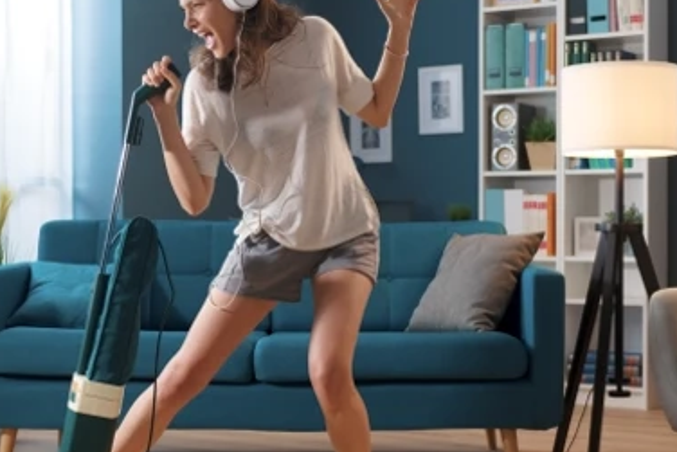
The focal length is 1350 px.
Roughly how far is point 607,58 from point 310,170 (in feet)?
9.91

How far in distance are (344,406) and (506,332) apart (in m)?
1.07

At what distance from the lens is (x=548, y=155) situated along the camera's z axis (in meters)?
5.86

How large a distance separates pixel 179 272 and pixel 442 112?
7.78ft

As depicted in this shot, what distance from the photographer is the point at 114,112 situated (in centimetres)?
565

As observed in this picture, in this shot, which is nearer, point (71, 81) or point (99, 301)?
point (99, 301)

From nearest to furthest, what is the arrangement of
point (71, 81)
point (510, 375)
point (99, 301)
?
point (99, 301)
point (510, 375)
point (71, 81)

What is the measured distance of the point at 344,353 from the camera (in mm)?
2981

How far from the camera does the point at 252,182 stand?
2981mm

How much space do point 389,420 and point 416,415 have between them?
8 centimetres

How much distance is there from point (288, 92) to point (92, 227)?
1.72 metres

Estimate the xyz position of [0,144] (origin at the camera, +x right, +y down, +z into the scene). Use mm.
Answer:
(-1314, -316, 5211)

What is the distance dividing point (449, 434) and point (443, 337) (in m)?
1.14

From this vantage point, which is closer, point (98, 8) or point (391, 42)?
point (391, 42)

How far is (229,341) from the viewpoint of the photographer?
3.02 metres

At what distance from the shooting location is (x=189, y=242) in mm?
4390

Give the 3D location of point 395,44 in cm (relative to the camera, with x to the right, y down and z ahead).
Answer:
(12, -40, 298)

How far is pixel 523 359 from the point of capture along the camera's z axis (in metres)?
3.72

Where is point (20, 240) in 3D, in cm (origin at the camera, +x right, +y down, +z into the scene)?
(-126, 6, 532)

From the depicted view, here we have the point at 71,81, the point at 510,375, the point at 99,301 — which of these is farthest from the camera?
the point at 71,81

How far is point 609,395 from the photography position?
5.12 m

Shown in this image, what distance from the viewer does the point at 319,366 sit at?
2971 mm

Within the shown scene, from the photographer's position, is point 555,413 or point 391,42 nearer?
point 391,42
